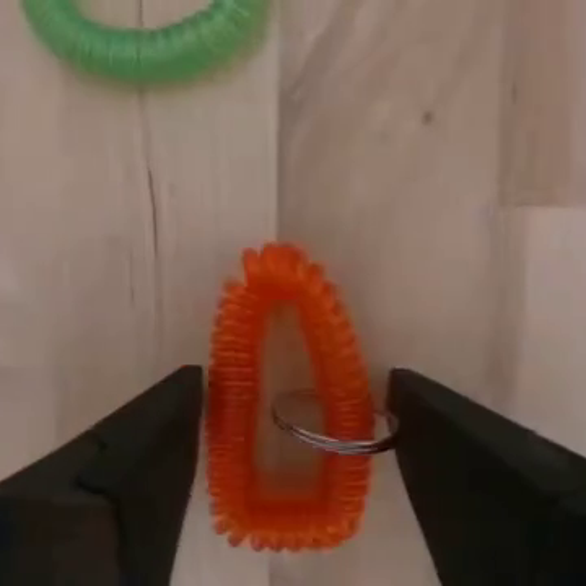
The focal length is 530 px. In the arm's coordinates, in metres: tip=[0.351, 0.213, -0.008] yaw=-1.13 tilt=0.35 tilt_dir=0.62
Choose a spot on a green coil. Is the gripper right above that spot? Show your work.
Green coil: at (168, 54)
Spot straight below the gripper: (307, 386)
Error right in the picture: about -0.028 m
Error up in the picture: about 0.067 m
Picture right, in the arm's axes = (cos(yaw), sin(yaw)) = (cos(-1.13), sin(-1.13)) = (0.427, -0.904)
Picture up, in the arm's axes = (-sin(yaw), cos(yaw)) = (0.904, 0.427)
Move = error right * picture right + error up * picture up = -0.028 * (0.427, -0.904) + 0.067 * (0.904, 0.427) = (0.049, 0.054) m
New position = tip + move = (0.351, 0.213) + (0.049, 0.054) = (0.400, 0.267) m
Length of the move = sqrt(0.049^2 + 0.054^2) = 0.073 m
Lined up (within 0.02 m)? 0.073 >= 0.02, so no
